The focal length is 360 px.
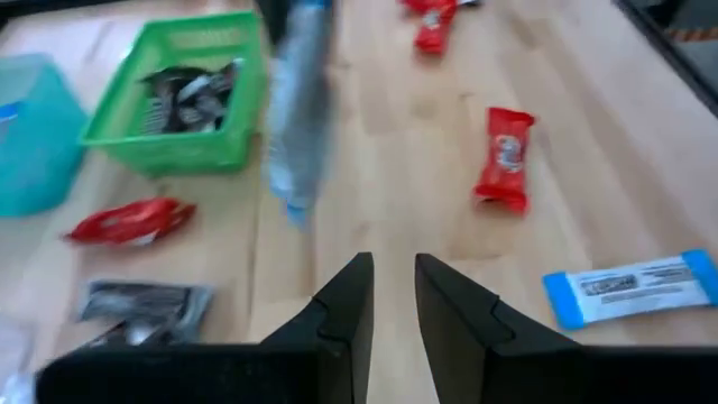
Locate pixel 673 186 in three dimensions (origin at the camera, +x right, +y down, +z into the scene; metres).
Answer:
(0.219, -0.013, 0.253)

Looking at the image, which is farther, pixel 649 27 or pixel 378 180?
pixel 649 27

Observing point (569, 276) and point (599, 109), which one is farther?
point (599, 109)

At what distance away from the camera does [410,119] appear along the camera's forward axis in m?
0.312

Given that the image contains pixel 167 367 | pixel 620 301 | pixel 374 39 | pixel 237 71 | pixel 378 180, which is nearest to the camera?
pixel 167 367

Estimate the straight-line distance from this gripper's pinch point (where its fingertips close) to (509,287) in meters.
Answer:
0.147

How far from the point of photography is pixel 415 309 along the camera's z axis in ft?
0.739

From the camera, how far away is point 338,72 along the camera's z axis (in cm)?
35.4

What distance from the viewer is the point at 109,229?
25.9cm

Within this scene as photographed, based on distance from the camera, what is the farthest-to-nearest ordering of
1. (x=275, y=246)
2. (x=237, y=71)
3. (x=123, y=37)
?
1. (x=123, y=37)
2. (x=237, y=71)
3. (x=275, y=246)

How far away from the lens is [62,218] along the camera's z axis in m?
0.291

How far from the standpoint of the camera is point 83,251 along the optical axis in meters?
0.271

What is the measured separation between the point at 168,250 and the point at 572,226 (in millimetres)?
285

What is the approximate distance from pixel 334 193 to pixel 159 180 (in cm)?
15.1

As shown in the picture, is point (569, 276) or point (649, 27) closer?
point (569, 276)

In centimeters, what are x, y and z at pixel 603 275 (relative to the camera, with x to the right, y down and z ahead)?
(14.4, 4.2, 21.5)

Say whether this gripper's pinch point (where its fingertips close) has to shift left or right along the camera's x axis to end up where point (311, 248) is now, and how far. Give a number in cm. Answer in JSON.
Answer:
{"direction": "left", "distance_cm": 4.6}

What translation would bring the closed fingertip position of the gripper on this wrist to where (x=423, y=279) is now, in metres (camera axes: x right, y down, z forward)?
(0.005, 0.000, -0.018)

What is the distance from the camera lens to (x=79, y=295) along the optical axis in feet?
0.827

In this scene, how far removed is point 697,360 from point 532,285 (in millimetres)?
207

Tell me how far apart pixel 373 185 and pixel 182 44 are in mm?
237

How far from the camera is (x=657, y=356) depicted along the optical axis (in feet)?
0.115

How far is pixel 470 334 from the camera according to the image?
0.210ft

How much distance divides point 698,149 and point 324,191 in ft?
0.918

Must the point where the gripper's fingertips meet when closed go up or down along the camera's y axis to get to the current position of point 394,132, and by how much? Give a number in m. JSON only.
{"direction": "up", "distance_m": 0.080}

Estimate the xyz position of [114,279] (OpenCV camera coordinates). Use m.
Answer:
(-0.176, 0.053, 0.256)

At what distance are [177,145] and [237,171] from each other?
0.171 ft
